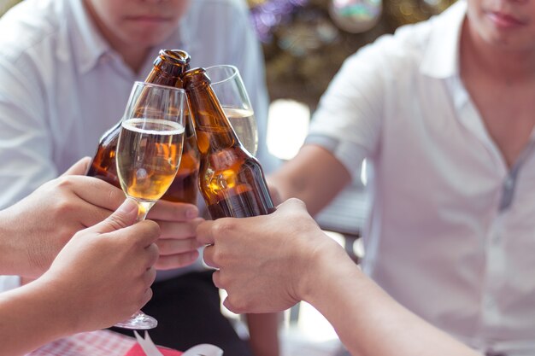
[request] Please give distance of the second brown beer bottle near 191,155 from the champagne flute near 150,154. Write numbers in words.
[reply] one hundred thirteen millimetres
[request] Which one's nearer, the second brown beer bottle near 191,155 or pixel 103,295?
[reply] pixel 103,295
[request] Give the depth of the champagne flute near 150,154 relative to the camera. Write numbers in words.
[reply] eight hundred thirty-nine millimetres
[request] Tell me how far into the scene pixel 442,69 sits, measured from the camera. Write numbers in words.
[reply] one thousand two hundred forty-six millimetres
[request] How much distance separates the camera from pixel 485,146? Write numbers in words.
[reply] one thousand two hundred twenty-four millimetres
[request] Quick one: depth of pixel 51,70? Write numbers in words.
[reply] one thousand one hundred eighty-three millimetres
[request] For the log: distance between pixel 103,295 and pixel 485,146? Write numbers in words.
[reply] five hundred sixty-five millimetres
